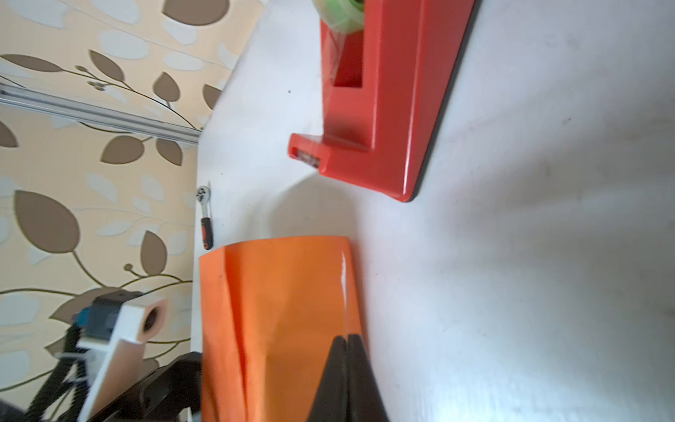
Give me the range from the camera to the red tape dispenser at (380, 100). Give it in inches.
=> around 4.7 inches
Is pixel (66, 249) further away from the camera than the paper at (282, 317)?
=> yes
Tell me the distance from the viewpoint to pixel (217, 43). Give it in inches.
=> around 19.6 inches
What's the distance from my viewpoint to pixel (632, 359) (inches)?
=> around 3.3 inches
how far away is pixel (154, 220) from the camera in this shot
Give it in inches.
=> around 28.3 inches
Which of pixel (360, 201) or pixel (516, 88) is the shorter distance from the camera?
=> pixel (516, 88)
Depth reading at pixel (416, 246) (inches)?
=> around 6.1 inches
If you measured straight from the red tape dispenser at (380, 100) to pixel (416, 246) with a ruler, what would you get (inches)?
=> around 3.3 inches
